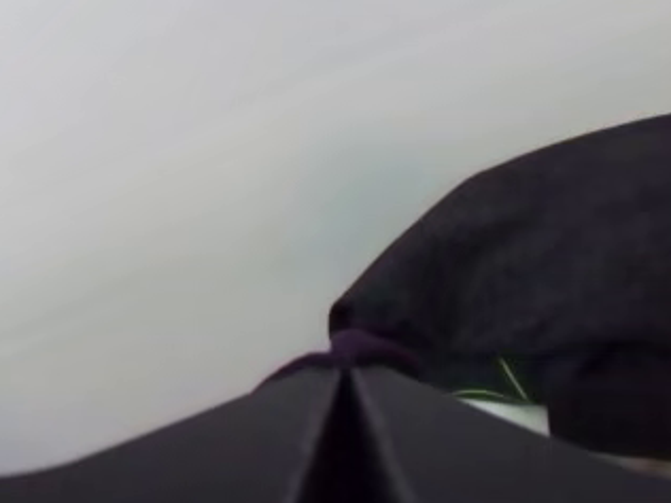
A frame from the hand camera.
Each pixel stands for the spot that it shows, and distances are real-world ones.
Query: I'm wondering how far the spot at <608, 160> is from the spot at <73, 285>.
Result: Approximately 39.5 cm
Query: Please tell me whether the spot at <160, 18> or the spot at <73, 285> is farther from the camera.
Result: The spot at <73, 285>
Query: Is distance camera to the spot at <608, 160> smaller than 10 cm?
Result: No
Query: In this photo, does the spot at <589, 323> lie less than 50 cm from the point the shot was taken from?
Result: Yes
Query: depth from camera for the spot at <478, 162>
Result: Approximately 51.7 cm
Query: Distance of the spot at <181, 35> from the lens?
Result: Approximately 44.5 cm
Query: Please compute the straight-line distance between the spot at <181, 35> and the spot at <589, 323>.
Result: Approximately 32.2 cm
